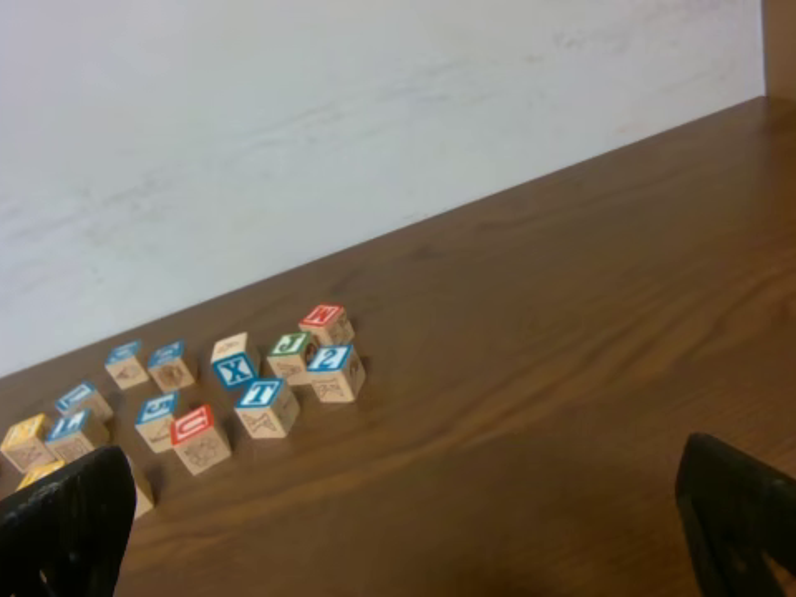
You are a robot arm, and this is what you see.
(1) Give the along-axis distance from the fingertip plane to the plain-faced cube at (198, 445). No need to be exact. Say it as you would aloud.
Solution: Two hundred seventeen millimetres.
(2) The plain-faced cube at (198, 445): left or right of the hand?
Solution: Left.
